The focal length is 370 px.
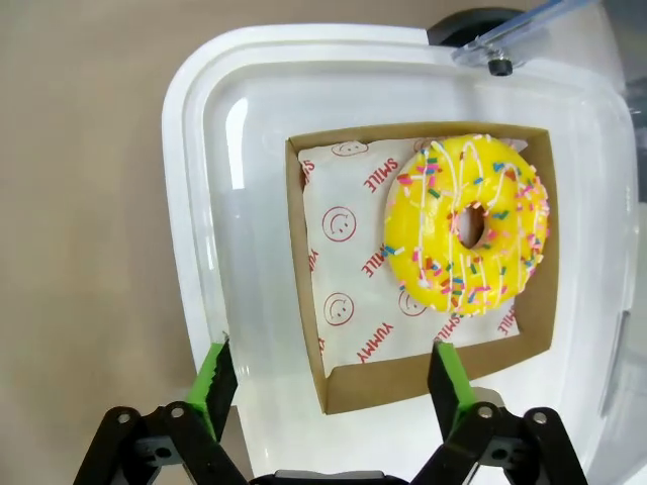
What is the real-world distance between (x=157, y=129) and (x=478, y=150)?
16.0cm

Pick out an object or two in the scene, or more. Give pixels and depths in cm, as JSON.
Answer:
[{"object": "yellow sprinkled donut", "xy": [467, 223], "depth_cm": 19.2}, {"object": "cardboard box", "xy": [404, 383], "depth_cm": 18.5}]

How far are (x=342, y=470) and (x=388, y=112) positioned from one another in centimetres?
21.9

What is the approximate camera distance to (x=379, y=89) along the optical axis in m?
0.172

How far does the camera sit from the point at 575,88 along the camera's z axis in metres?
0.188

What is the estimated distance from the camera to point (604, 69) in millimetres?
208

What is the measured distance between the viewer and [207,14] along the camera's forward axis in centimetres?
16.2

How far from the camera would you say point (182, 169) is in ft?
0.488

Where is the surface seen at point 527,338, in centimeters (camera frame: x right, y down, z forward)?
(12.7, 5.5, 20.0)

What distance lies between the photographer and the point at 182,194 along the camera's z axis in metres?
0.150

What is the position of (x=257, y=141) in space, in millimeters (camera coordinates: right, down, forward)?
(-32, -52, 169)

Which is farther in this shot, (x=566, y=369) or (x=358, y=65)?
(x=566, y=369)

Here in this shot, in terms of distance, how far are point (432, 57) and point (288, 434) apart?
22.2 cm

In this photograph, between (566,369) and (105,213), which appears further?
(566,369)

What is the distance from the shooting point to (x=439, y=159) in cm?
15.6

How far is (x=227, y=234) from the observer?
0.562ft

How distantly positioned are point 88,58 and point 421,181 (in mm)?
190

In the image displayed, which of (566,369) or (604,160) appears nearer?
(604,160)
